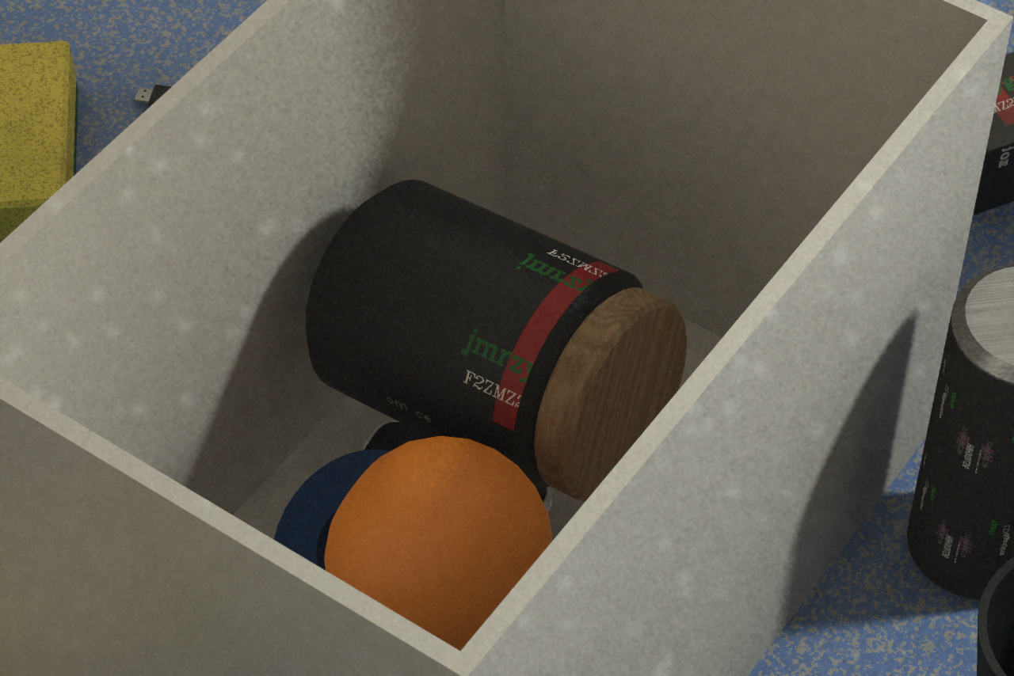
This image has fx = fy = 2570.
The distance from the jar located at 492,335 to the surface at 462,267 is one inch.
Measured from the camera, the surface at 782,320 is thirty inches away.
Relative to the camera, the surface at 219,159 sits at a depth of thirty-three inches.
